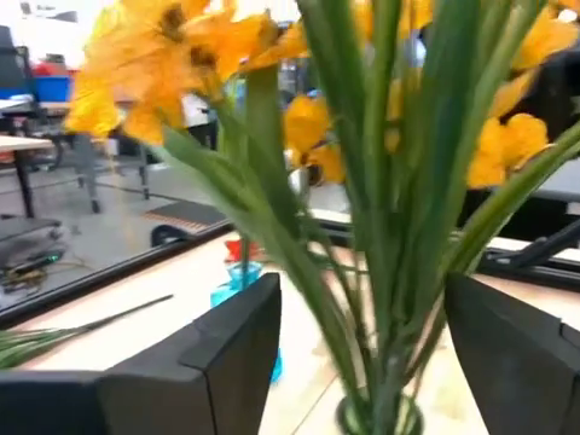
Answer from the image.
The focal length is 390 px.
<question>How far is the spot at 371,225 from where the picture was taken? Give it in metres.</question>
<answer>~0.103 metres</answer>
<question>How far is the spot at 62,230 from where the picture was taken? Give it in metres.</question>
<answer>~3.377 metres</answer>
<question>How far is the spot at 320,363 from where the picture was taken? Give it in metres.</question>
<answer>~0.384 metres</answer>
<question>How far is the spot at 155,34 from where the picture was taken? Give it in metres.</question>
<answer>~0.089 metres</answer>
<question>How far is the spot at 173,314 from where the picture was taken? Give it in metres.</question>
<answer>~0.482 metres</answer>
<question>How far is the spot at 170,102 from where the picture was taken? Give it in metres.</question>
<answer>~0.097 metres</answer>
<question>How far from the spot at 320,363 is the spot at 62,230? Give it in metres.</question>
<answer>~3.534 metres</answer>
<question>What's the depth of the spot at 337,119 in this frame? Give it in metres.</question>
<answer>~0.096 metres</answer>
